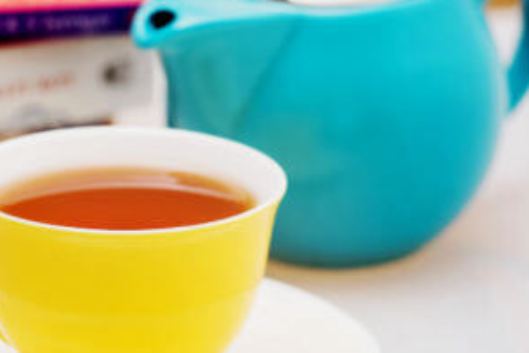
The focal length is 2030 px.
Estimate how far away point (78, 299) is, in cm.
60.5
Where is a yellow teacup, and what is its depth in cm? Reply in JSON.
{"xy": [107, 276], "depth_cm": 59.9}
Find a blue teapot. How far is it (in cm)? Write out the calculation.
Position in the image: (351, 92)
Opposite edges: (135, 38), (513, 107)
Size in pixels = √((513 − 135)² + (107 − 38)²) = 384 px
True size ≈ 14.0 cm
Depth = focal length × true size ÷ size in pixels = 2030 × 14.0 ÷ 384 = 74.0 cm
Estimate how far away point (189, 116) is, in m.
0.766
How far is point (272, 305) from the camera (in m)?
0.702
